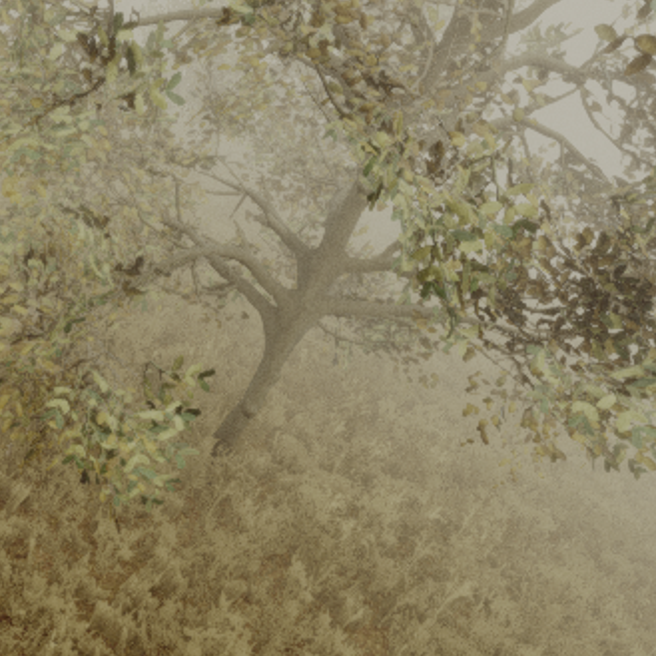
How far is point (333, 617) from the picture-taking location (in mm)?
6813

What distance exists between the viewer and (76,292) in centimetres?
541

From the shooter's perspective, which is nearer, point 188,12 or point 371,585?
point 188,12

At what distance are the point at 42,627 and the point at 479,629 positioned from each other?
171 inches

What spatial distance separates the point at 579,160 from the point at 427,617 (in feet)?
17.0

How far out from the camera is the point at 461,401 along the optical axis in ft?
42.3

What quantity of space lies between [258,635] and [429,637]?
64.4 inches

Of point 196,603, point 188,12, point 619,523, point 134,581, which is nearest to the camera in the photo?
point 188,12

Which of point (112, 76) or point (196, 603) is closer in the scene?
point (112, 76)

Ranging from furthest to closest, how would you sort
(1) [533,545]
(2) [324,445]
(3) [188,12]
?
(1) [533,545] > (2) [324,445] > (3) [188,12]

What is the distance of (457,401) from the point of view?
11.8 metres

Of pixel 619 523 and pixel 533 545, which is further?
pixel 619 523

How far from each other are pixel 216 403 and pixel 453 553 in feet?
10.7

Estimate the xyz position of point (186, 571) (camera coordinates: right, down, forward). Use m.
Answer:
(-1.35, 2.20, 5.99)

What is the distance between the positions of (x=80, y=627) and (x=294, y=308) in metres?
3.52

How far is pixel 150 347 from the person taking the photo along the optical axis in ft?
27.0

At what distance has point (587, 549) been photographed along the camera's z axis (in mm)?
10589

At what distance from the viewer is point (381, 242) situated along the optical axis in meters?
21.5

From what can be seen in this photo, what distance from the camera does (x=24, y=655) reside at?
4.70 m

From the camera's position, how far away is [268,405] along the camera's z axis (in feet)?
28.5

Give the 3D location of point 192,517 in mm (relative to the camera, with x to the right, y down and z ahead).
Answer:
(-1477, 1962, 6812)

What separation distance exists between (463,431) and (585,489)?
7.92 feet

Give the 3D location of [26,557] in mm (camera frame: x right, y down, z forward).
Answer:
(-2585, 1933, 5320)
